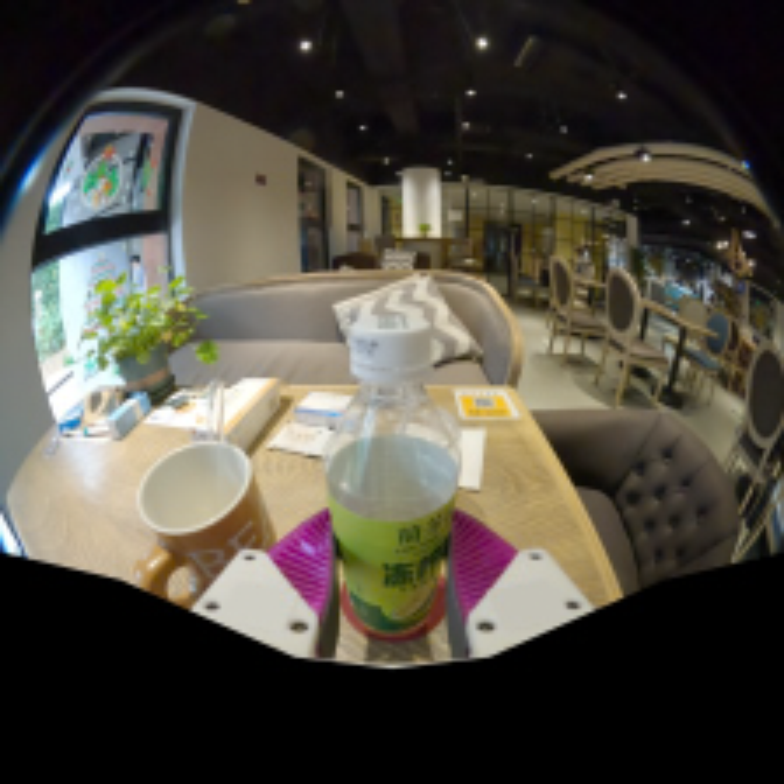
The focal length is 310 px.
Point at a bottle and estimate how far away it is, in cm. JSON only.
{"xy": [393, 460], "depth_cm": 9.3}
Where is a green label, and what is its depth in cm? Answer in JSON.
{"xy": [390, 568], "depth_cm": 10.6}
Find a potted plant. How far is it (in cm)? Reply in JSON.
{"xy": [166, 316], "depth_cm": 45.2}
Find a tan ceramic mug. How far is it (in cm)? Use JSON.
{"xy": [201, 502], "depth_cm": 18.8}
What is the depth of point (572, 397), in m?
2.004
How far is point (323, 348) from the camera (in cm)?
137.4
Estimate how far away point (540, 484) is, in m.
0.325
